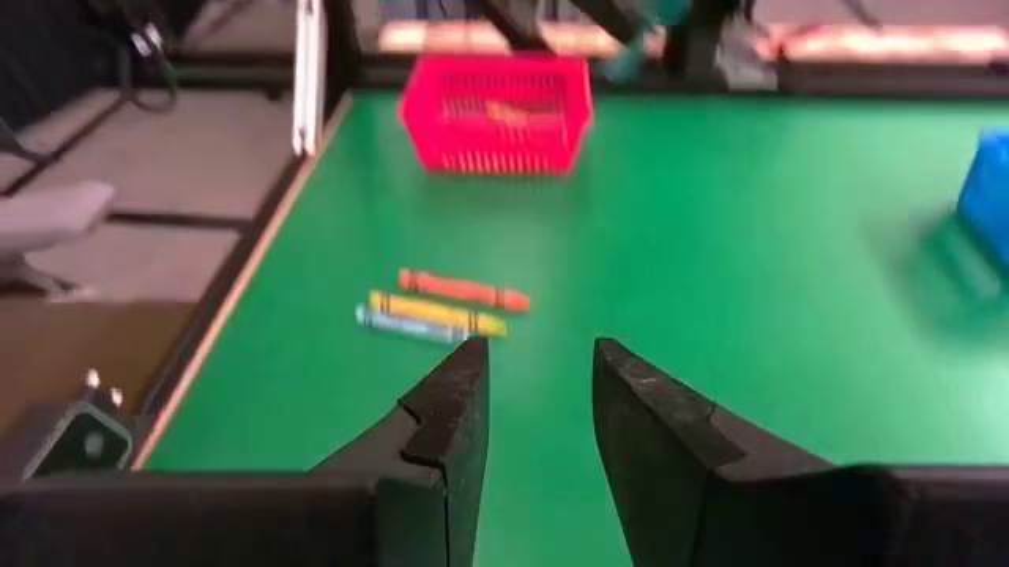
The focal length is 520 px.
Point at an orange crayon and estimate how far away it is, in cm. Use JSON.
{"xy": [464, 290], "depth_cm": 34.7}
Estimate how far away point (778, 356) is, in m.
0.311
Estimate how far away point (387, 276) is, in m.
0.366
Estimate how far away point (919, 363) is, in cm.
30.5
